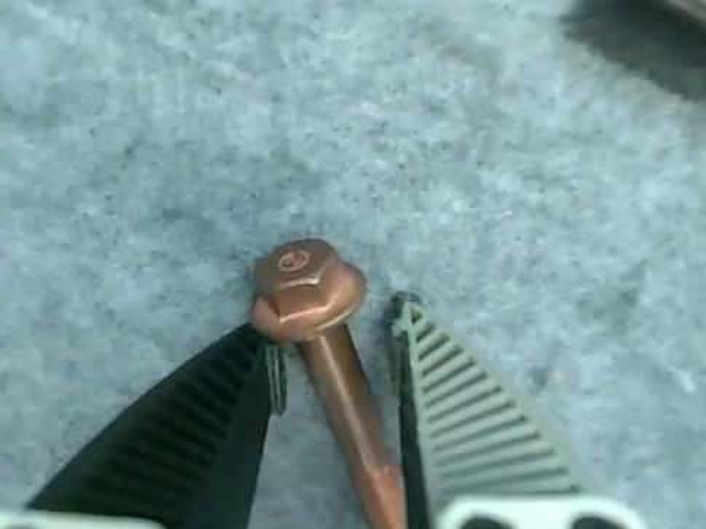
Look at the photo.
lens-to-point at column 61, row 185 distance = 111 mm
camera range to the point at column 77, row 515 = 78 mm
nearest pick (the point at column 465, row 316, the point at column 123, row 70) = The point at column 123, row 70
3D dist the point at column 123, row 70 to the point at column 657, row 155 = 90 mm
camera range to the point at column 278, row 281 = 105 mm
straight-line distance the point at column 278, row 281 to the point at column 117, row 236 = 33 mm
